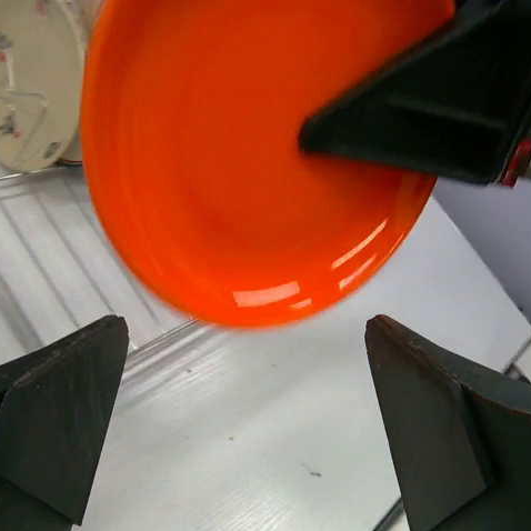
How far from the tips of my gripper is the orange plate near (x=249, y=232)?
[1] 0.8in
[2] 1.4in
2
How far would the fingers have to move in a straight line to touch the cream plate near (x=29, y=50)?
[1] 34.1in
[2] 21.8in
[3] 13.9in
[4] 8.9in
3
